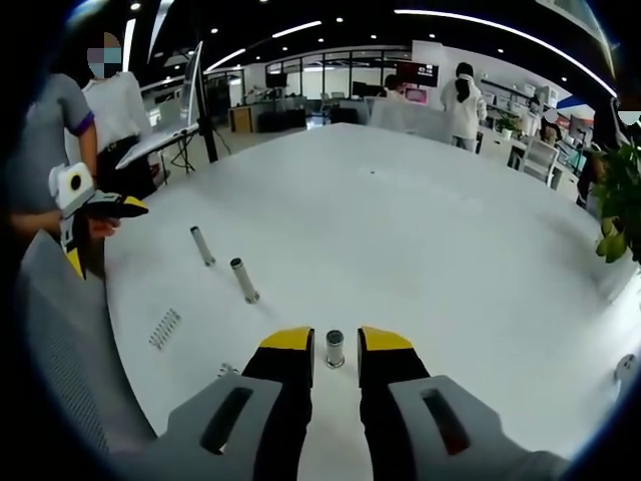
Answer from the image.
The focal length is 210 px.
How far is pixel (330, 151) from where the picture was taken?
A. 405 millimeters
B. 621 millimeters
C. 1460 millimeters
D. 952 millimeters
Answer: B
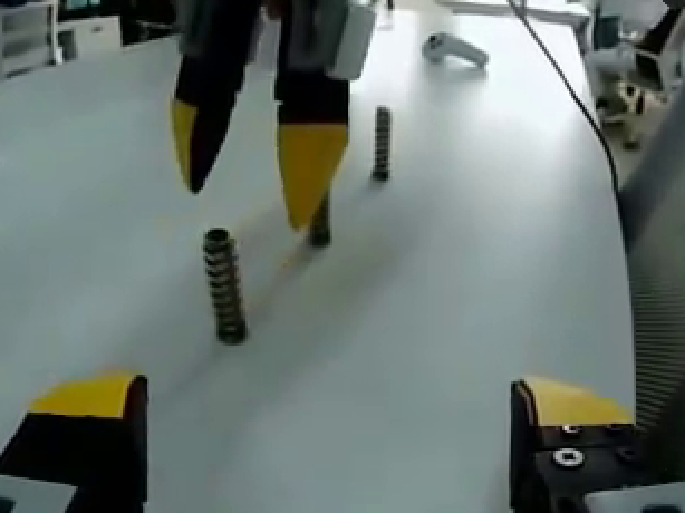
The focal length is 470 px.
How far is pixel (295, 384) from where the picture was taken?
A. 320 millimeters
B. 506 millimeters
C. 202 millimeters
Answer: C
